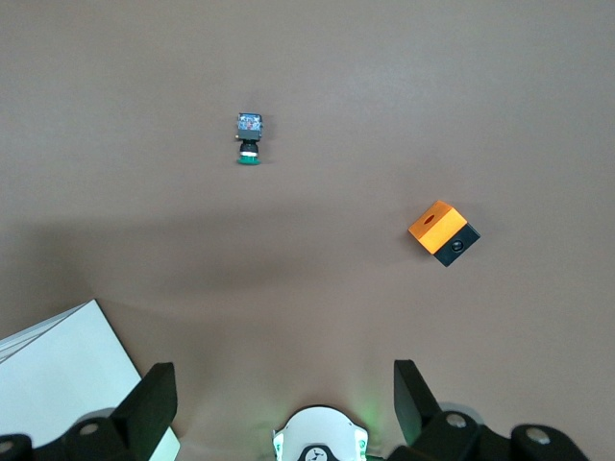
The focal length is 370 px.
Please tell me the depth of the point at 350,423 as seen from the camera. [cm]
72.6 centimetres.
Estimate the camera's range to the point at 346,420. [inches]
28.6 inches.
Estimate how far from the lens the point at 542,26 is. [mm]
559 millimetres.
